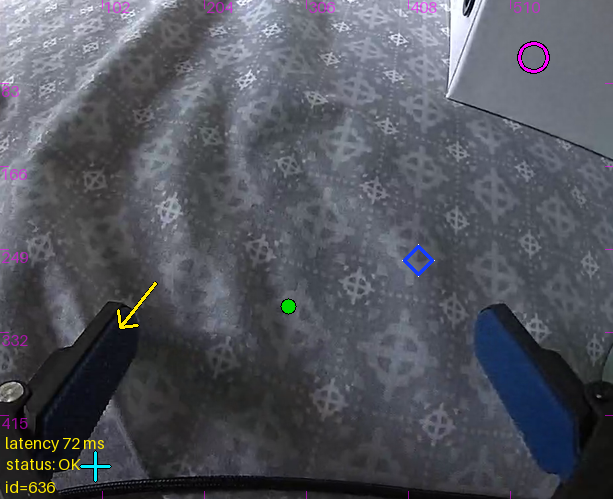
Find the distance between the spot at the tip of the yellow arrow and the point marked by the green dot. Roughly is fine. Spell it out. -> five centimetres
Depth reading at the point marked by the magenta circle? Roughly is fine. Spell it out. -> fifteen centimetres
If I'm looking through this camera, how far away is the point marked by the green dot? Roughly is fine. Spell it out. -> twelve centimetres
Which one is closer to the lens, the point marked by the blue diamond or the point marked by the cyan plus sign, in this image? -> the point marked by the cyan plus sign
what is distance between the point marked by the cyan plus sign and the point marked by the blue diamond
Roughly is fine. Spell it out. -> twelve centimetres
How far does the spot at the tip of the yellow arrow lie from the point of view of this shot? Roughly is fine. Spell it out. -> ten centimetres
